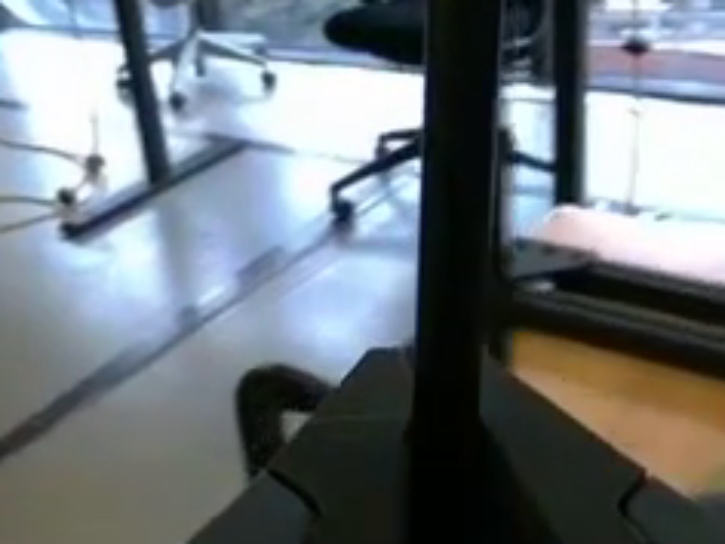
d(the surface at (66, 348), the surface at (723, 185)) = 5.7 ft
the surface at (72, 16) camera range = 14.2 ft
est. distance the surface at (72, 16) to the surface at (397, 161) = 7.1 ft
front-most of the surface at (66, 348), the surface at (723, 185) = The surface at (66, 348)
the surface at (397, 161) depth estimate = 9.5 ft
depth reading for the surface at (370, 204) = 9.3 ft
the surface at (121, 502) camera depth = 5.9 ft
